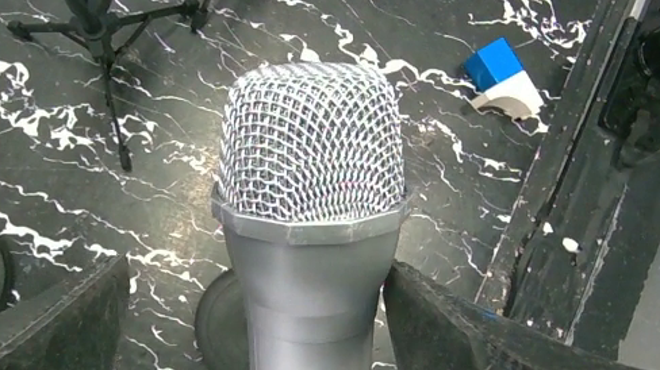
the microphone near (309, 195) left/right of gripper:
right
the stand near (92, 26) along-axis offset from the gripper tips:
29.7 cm
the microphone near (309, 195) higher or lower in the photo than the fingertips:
higher
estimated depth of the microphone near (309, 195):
11.5 cm
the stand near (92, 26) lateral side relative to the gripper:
left
